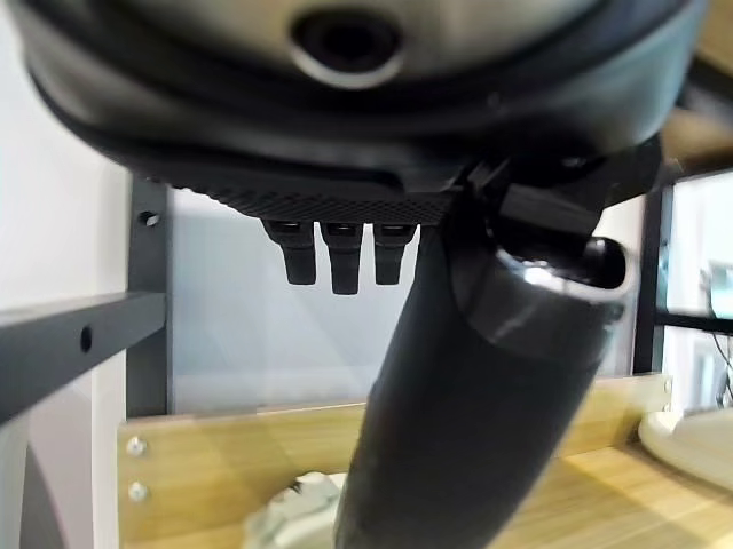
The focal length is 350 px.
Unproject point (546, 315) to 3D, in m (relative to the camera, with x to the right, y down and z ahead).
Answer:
(0.024, 0.004, 0.051)

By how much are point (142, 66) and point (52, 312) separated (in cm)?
9.7

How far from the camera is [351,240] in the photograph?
12.6cm

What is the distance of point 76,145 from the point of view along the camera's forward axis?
0.965 ft

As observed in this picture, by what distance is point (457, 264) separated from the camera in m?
0.056

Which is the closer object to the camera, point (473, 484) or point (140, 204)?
point (473, 484)

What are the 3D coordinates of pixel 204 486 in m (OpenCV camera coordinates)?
(-0.128, 0.142, 0.249)

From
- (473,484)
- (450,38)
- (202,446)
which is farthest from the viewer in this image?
(202,446)

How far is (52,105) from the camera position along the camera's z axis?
0.047 m

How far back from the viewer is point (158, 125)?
47mm

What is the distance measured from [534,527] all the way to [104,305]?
1.035 feet

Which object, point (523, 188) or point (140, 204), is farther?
point (140, 204)

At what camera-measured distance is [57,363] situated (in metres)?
0.100

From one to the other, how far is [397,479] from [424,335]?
0.031 m

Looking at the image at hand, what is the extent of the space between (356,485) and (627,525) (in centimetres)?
31.6

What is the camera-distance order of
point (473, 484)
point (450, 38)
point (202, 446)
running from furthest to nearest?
point (202, 446)
point (473, 484)
point (450, 38)

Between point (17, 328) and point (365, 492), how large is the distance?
0.087 metres

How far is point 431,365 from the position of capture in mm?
59

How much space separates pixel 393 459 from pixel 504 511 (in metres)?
0.024

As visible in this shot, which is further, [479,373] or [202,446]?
[202,446]

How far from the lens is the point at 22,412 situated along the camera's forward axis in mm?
78

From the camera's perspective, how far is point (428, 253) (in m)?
0.062

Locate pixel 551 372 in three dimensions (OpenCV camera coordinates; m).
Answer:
(0.026, 0.013, 0.055)
